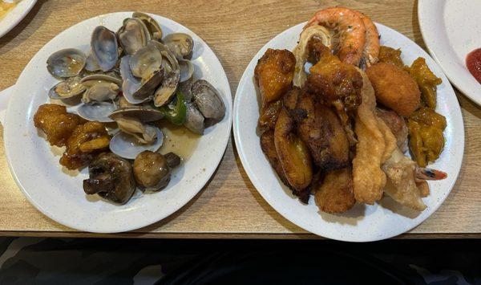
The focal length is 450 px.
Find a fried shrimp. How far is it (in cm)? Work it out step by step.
Pixel: (369, 148)
Edges: (364, 73), (369, 203)
Apparent span = sqrt((369 - 364)**2 + (203 - 73)**2) = 130 px
Actual span ~ 12.2 cm
Distance from the camera = focal length * actual span / apparent span = 450 * 12.2 / 130 = 42.2 cm
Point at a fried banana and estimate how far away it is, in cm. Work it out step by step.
Pixel: (293, 152)
Edges: (280, 109), (303, 189)
Apparent span = sqrt((303 - 280)**2 + (189 - 109)**2) = 83 px
Actual span ~ 8.0 cm
Distance from the camera = focal length * actual span / apparent span = 450 * 8.0 / 83 = 43.4 cm
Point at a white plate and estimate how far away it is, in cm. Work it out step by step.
Pixel: (359, 213)
Edges: (236, 142), (458, 171)
Apparent span = sqrt((458 - 236)**2 + (171 - 142)**2) = 224 px
Actual span ~ 22.8 cm
Distance from the camera = focal length * actual span / apparent span = 450 * 22.8 / 224 = 45.8 cm
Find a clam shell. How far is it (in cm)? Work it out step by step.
Pixel: (133, 144)
Edges: (110, 147), (163, 141)
Apparent span = sqrt((163 - 110)**2 + (147 - 141)**2) = 53 px
Actual span ~ 5.7 cm
Distance from the camera = focal length * actual span / apparent span = 450 * 5.7 / 53 = 48.4 cm
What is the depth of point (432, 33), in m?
0.526
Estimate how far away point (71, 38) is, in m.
0.522
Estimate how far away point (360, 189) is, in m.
0.413
